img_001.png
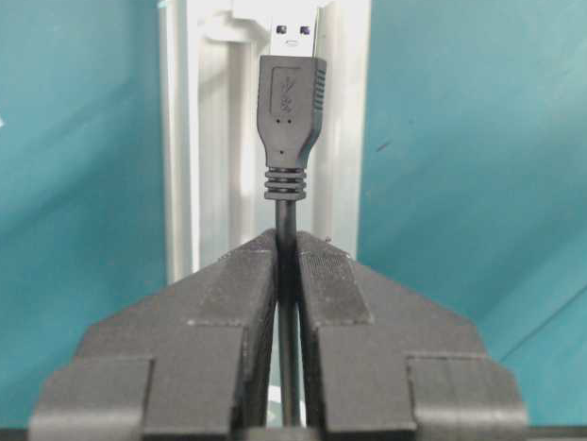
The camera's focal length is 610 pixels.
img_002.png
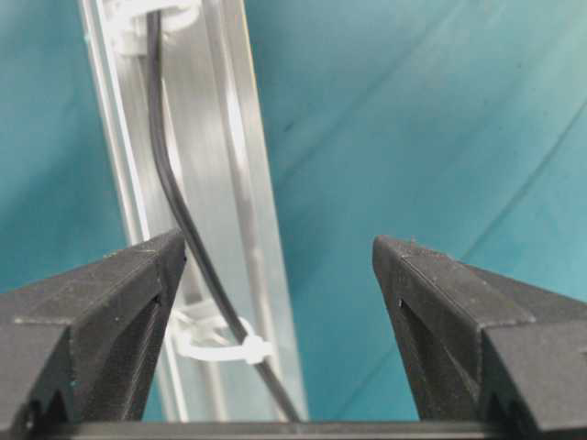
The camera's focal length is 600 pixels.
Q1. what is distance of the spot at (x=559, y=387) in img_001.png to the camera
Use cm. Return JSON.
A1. {"answer_cm": 33.3}

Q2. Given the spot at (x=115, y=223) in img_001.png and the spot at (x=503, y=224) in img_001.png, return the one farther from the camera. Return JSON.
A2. {"answer": "spot at (x=503, y=224) in img_001.png"}

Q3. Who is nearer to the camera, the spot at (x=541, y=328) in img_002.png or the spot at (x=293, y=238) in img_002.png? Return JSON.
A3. {"answer": "spot at (x=541, y=328) in img_002.png"}

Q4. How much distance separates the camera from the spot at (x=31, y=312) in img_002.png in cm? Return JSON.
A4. {"answer_cm": 8.9}

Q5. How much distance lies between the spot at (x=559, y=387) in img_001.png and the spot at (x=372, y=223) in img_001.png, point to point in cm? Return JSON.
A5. {"answer_cm": 17.0}

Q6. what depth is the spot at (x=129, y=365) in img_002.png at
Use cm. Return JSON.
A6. {"answer_cm": 12.4}

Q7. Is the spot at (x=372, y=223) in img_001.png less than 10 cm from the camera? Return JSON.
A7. {"answer": false}

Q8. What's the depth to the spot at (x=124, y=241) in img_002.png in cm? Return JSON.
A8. {"answer_cm": 25.2}

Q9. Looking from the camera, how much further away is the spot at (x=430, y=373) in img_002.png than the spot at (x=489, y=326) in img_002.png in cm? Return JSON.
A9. {"answer_cm": 3.9}

